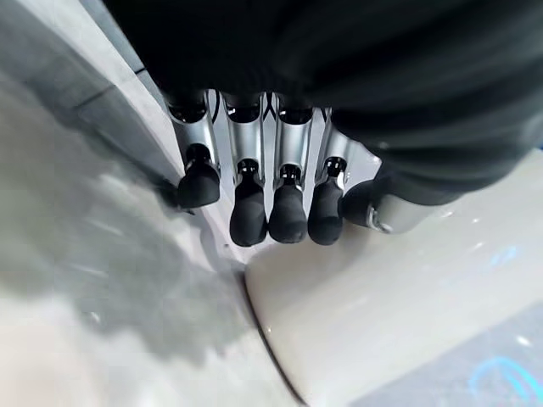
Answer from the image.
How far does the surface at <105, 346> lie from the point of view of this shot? roughly 6.6 centimeters
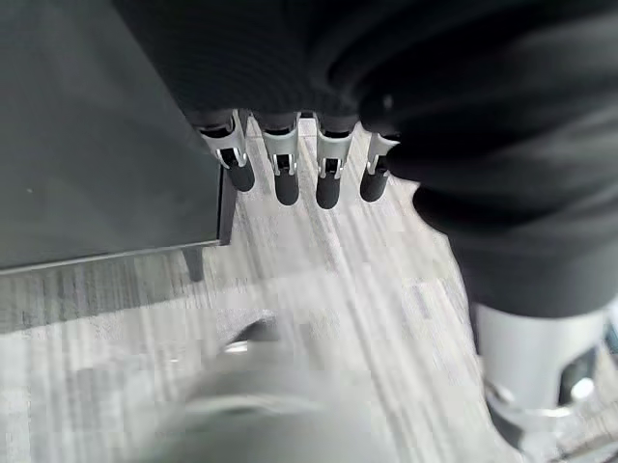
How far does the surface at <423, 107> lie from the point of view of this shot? roughly 6.1 centimeters
